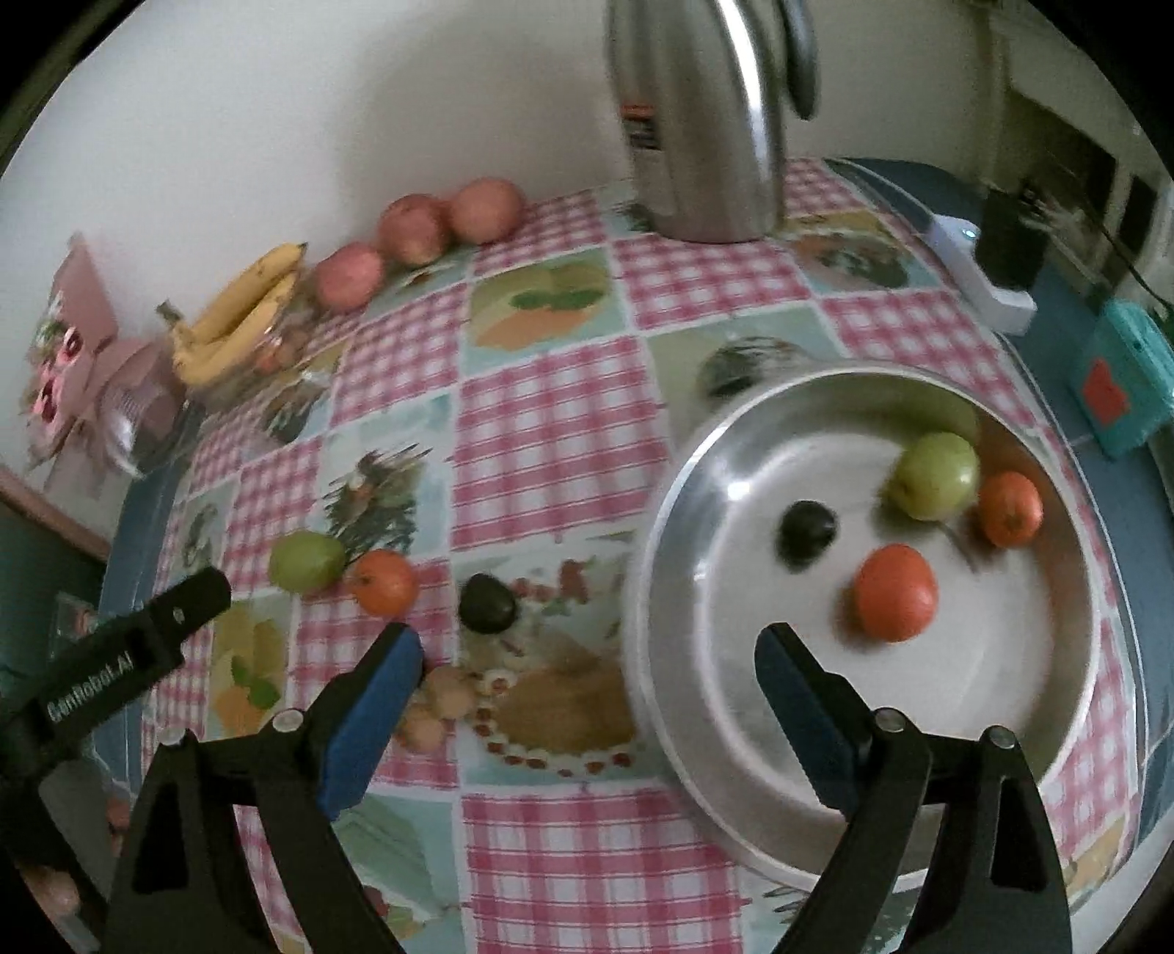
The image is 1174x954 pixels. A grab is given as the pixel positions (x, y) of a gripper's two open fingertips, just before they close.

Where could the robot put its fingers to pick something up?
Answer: [[850, 542], [914, 661]]

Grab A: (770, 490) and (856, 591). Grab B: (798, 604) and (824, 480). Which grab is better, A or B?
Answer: B

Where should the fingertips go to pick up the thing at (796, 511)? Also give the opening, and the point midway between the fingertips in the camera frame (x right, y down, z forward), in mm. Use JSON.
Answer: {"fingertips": [[752, 583], [845, 487]], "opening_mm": 68, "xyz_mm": [100, 14, 190]}

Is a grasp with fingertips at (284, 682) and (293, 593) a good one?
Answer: No

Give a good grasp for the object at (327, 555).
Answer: [[309, 613], [324, 528]]

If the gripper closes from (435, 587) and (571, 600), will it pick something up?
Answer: Yes

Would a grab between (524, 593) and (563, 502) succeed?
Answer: No

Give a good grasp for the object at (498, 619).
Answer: [[473, 655], [517, 565]]

